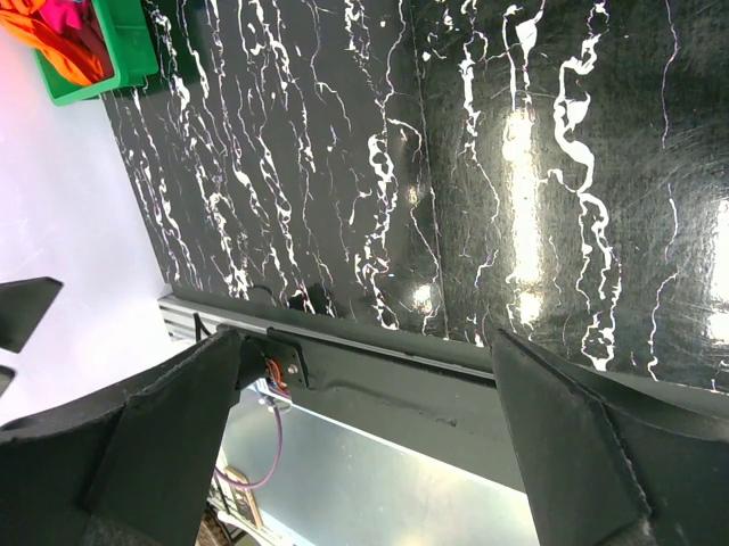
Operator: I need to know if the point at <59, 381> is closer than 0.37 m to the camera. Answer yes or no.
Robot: No.
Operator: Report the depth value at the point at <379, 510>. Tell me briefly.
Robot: The point at <379, 510> has a depth from the camera of 0.633 m.
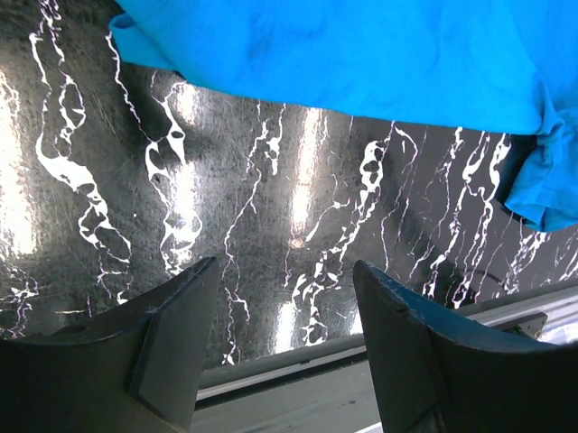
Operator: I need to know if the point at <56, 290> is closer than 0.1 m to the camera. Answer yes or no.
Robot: No.
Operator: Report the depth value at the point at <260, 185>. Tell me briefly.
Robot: The point at <260, 185> has a depth from the camera of 0.255 m.
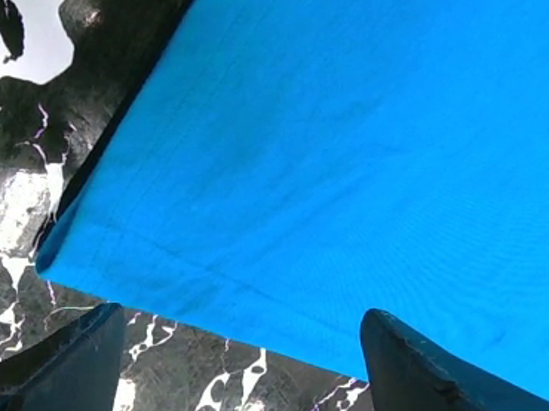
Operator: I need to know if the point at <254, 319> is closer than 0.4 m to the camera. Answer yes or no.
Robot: Yes.
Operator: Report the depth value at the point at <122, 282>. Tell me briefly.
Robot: The point at <122, 282> has a depth from the camera of 0.198 m.
